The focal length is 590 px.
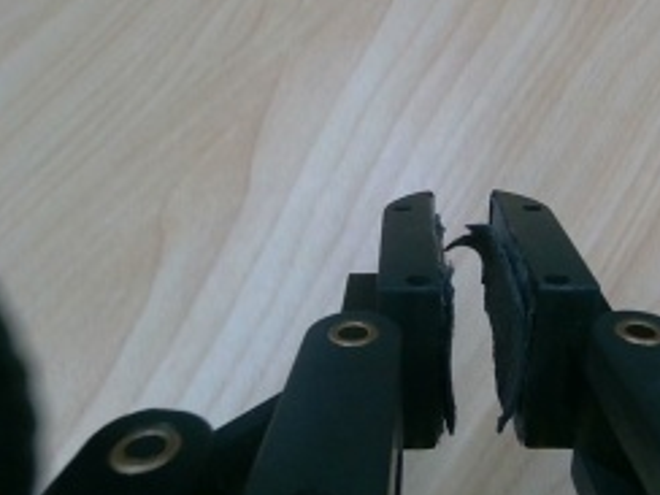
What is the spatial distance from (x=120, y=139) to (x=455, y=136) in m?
0.11

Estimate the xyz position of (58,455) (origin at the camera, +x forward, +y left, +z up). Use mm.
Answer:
(145, 62, -48)

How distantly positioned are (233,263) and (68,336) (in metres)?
0.05

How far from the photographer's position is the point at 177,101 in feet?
0.66

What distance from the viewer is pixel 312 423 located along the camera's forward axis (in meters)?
0.06

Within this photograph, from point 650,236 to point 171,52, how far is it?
167mm

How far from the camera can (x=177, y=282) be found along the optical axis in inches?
6.57

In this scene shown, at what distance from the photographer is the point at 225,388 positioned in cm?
14.9

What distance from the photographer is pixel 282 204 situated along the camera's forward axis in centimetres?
17.2

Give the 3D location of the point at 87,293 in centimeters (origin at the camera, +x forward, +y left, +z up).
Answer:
(17.1, 6.5, -1.3)

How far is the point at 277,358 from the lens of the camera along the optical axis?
5.89 inches

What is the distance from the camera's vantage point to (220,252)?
0.17 m

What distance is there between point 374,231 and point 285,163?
37 mm

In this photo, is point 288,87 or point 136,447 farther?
point 288,87

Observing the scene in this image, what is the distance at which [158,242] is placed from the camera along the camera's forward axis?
17.5 cm

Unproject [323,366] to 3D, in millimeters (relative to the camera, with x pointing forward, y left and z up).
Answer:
(71, 1, -14)

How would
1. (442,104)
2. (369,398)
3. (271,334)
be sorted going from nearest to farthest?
(369,398) < (271,334) < (442,104)

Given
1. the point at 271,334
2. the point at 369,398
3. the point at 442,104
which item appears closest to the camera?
the point at 369,398

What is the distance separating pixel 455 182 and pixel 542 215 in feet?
0.22

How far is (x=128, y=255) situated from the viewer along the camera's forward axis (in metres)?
0.17

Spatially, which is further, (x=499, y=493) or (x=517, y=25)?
(x=517, y=25)

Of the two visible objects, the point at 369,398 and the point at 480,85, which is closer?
the point at 369,398

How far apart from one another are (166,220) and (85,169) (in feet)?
0.12
